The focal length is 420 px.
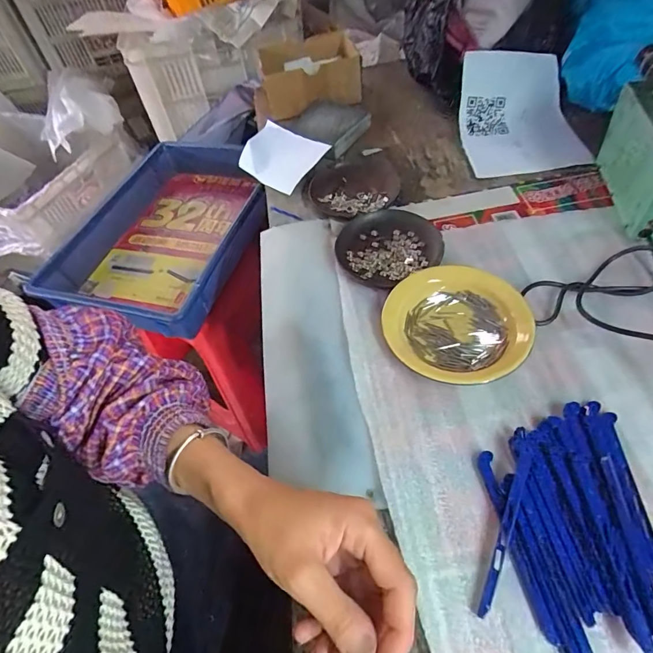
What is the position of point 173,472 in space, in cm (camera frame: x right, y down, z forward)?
(-10.9, 10.4, 29.9)

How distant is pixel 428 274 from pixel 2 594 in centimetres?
39.9

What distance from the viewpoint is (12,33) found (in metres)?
1.33

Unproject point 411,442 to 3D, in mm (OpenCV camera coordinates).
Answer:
(70, 96, 348)

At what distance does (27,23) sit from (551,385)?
5.854ft

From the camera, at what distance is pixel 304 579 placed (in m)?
0.22

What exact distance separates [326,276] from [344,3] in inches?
39.79

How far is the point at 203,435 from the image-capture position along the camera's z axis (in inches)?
11.77

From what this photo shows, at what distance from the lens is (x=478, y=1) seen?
23.41 inches

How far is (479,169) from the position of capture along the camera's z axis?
57.0 centimetres

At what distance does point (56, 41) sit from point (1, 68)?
20.7 cm

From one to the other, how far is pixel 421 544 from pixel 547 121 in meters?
0.58

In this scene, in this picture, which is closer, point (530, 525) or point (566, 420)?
point (530, 525)

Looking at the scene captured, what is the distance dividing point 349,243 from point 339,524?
326mm

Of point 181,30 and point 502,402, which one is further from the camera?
point 181,30

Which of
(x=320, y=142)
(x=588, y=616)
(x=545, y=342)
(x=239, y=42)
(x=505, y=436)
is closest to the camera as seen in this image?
(x=588, y=616)

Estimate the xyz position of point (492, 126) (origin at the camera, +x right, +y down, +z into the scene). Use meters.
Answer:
(0.241, -0.289, 0.609)

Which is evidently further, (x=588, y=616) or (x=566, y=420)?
(x=566, y=420)

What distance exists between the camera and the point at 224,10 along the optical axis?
3.051 feet

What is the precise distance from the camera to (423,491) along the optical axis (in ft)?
1.07

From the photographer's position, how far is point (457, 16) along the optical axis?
578 mm

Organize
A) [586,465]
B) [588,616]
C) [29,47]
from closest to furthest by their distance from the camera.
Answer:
[588,616]
[586,465]
[29,47]

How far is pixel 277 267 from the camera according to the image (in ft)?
1.60
